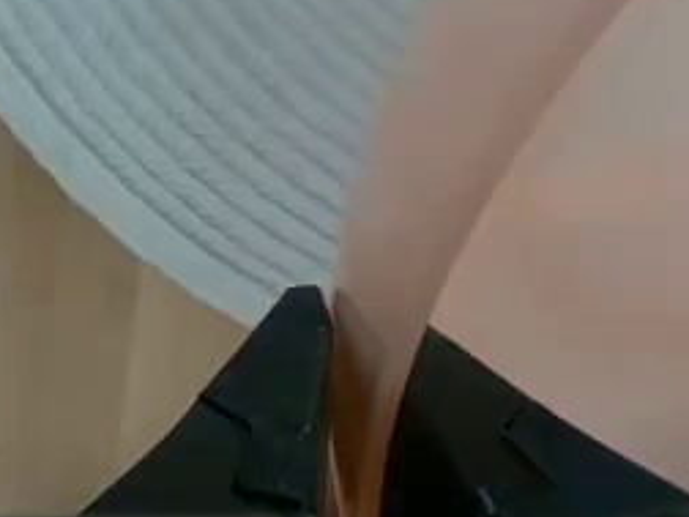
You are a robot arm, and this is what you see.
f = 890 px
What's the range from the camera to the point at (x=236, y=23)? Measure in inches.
About 7.2 inches.
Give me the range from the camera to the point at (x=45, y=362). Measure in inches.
About 7.7 inches from the camera.
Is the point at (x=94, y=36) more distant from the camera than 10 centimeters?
Yes
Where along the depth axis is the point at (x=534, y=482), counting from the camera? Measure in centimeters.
It's roughly 6.6 centimeters from the lens.
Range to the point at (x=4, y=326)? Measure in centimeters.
About 19.2 centimeters.
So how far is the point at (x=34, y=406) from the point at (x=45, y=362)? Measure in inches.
I'd say 0.4 inches.
